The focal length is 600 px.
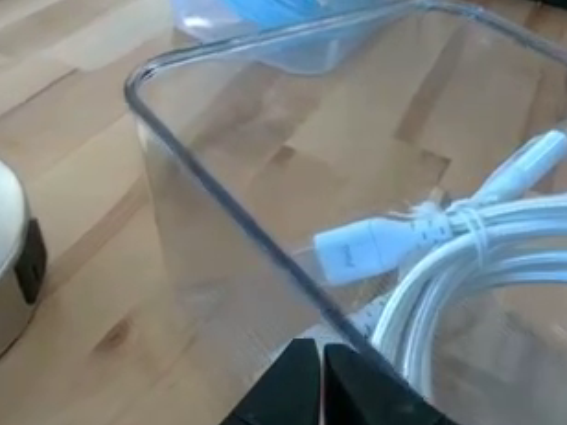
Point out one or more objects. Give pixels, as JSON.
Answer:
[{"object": "clear bin", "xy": [227, 186]}]

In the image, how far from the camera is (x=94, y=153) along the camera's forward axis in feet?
1.054

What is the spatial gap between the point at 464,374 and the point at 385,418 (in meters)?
0.175

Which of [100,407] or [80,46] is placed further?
[80,46]

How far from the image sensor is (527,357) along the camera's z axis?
243mm

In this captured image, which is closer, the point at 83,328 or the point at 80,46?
the point at 83,328

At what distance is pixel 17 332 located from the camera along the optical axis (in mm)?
222

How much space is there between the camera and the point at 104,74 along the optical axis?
0.380 metres

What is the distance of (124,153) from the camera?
1.066ft

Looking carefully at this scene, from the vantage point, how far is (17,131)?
0.327 m

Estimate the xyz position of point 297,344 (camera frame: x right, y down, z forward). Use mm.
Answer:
(2, 23, 102)

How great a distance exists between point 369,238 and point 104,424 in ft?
0.373

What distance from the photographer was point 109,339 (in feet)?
0.762

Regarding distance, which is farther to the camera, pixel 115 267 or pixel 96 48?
pixel 96 48

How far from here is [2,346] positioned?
21.6 centimetres

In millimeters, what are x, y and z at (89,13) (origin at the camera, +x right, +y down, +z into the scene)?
(-139, -141, 434)

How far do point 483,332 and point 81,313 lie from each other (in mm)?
168

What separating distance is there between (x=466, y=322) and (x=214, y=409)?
0.113 m
